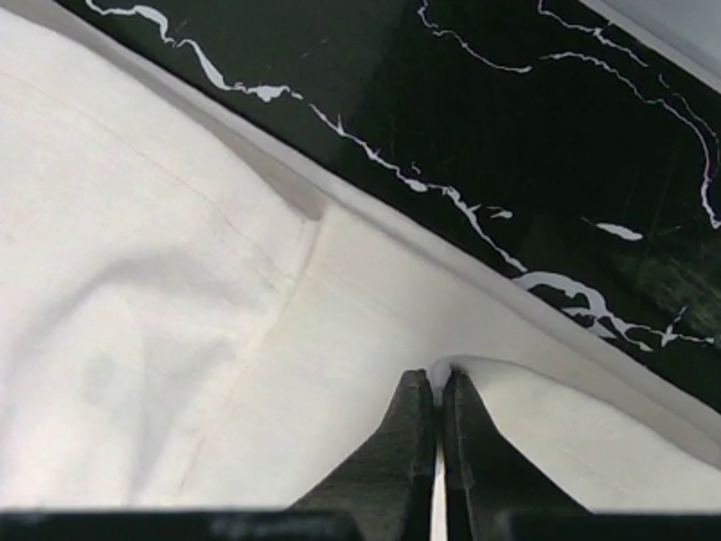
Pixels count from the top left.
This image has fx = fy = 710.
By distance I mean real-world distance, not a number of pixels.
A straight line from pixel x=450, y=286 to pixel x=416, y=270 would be 1 cm long.
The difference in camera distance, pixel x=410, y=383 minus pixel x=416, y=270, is -4 cm.
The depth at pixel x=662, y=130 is 14 cm.
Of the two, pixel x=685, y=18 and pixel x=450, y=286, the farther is pixel x=450, y=286.
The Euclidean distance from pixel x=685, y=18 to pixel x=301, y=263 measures 11 cm.
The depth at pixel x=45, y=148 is 22 cm.
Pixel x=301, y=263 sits 20 cm from the camera.
